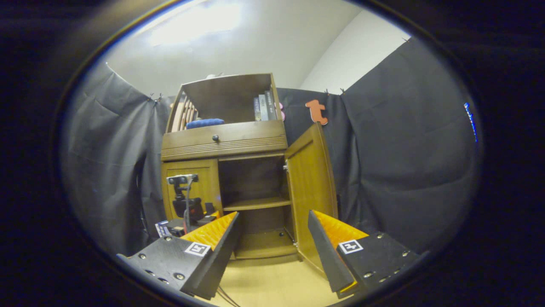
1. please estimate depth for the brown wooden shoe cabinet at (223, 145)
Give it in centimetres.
51.6
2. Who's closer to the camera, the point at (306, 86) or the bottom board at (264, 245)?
bottom board at (264, 245)
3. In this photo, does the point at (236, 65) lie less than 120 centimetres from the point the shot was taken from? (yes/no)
No.
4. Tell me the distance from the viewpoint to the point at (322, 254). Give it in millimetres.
81
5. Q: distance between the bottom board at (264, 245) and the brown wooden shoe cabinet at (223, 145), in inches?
25.2
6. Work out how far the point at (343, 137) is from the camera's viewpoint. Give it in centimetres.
107.4
